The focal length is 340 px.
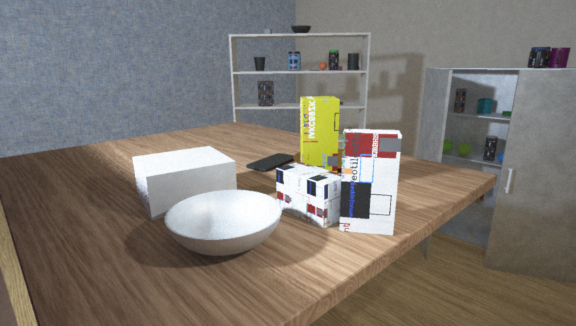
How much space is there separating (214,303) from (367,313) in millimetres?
1192

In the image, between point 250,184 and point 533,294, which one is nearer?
point 250,184

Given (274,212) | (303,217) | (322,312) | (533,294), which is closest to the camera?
(322,312)

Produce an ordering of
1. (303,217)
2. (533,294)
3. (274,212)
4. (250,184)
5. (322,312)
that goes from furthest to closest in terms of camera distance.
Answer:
(533,294), (250,184), (303,217), (274,212), (322,312)

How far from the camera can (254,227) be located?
22.17 inches

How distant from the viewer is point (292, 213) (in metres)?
0.624

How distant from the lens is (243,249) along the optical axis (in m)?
0.468

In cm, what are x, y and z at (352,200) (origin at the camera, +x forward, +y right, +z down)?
(54.3, 10.3, 6.0)

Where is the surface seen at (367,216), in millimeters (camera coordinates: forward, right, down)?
(546, 129, 87)

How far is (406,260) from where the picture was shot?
5.842 feet

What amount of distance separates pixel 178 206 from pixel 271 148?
579 mm

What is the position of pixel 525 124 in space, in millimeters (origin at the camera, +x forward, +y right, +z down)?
(1470, 1035, -167)

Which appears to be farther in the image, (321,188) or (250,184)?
(250,184)

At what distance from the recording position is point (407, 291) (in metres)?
1.541

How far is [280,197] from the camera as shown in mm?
642

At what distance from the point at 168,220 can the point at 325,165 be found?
13.12 inches

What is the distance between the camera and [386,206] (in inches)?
21.03

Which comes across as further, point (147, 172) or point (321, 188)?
point (147, 172)

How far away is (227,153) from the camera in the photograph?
1042mm

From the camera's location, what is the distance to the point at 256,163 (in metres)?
0.913

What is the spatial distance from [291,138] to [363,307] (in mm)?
802

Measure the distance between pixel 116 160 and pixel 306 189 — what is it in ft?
2.196

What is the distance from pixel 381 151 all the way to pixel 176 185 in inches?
14.42
